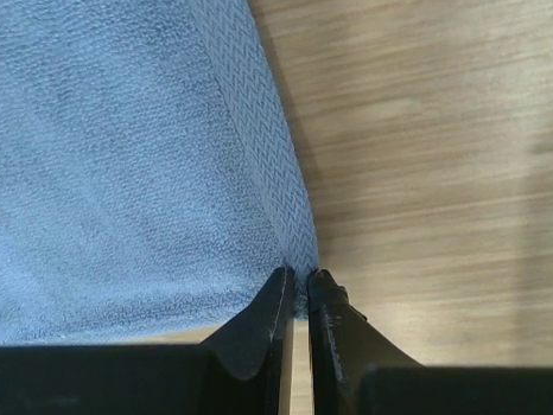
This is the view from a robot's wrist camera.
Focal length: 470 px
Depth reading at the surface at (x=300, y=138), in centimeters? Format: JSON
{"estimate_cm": 13.6}
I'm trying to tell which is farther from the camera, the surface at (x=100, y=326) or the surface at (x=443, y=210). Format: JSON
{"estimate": "surface at (x=100, y=326)"}
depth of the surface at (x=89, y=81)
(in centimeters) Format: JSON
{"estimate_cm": 13.6}
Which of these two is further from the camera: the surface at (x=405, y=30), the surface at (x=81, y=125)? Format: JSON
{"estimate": "surface at (x=81, y=125)"}
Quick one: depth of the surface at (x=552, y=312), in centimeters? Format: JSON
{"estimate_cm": 14.7}
